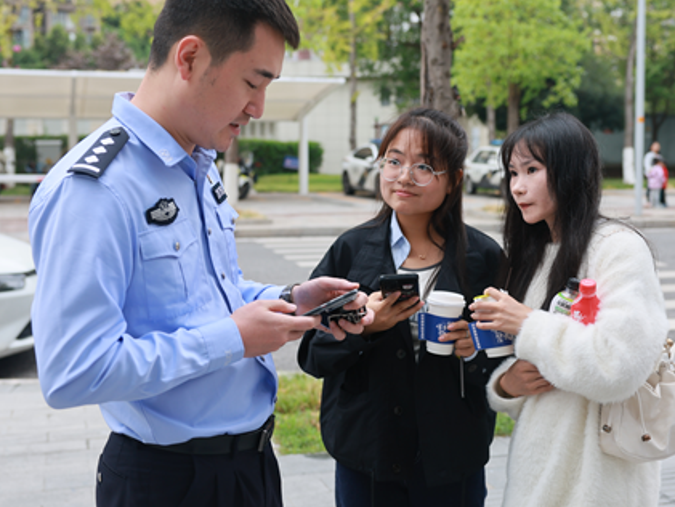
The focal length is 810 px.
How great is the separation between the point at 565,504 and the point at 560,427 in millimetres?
207

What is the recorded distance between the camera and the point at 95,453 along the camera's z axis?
4679 millimetres

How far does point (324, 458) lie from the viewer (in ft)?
14.9

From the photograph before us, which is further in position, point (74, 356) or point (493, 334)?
point (493, 334)

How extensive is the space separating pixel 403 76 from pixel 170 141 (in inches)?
1355

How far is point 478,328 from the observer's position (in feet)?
7.08

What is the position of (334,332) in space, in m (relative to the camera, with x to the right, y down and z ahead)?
(-0.01, 0.21, 2.15)

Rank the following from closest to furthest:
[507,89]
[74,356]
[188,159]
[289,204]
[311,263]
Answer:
1. [74,356]
2. [188,159]
3. [311,263]
4. [289,204]
5. [507,89]

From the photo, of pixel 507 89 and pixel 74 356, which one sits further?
pixel 507 89

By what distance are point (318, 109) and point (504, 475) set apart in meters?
40.0

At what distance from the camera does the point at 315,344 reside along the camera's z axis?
8.28ft

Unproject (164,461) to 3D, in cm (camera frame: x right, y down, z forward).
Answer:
(-39, 47, 186)

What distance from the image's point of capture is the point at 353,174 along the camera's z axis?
2433 centimetres

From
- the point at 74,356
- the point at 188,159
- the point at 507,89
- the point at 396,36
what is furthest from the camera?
the point at 396,36

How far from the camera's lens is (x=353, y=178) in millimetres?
24378

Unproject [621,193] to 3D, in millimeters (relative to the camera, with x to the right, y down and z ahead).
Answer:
(9201, -1953, 25886)

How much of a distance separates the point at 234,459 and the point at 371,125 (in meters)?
42.4

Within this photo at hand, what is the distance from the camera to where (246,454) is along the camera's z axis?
1.96 m

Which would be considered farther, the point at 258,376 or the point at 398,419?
the point at 398,419

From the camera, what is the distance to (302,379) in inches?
231

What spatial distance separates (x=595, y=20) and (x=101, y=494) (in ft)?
120

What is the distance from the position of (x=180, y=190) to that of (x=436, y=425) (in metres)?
1.11

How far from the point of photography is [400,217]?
268cm
